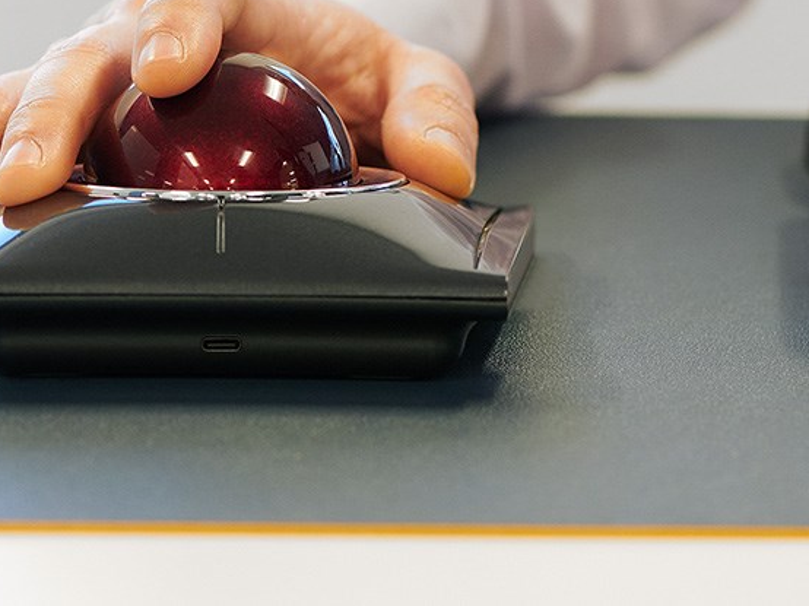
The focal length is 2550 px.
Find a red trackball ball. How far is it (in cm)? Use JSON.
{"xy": [225, 135], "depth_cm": 55.9}
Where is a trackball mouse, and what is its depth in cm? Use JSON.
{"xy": [228, 250], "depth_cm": 51.1}
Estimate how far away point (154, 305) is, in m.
0.506
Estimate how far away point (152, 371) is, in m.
0.515
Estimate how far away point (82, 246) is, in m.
0.512
